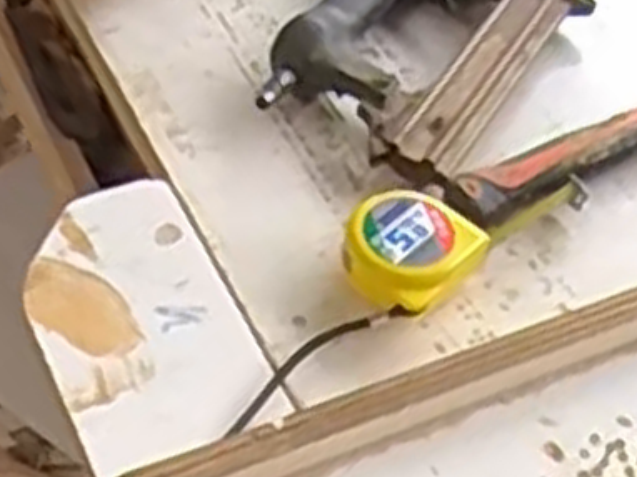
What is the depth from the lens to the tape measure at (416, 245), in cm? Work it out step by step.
Edge pixels: (342, 246), (490, 246)
Physical size parallel to the image plane ≈ 7.9 cm
Size in the image = 490 − 342 = 148 px
Focal length ≈ 1270 px
Depth = focal length × physical size / size in the image = 1270 × 7.9 / 148 = 67.8 cm
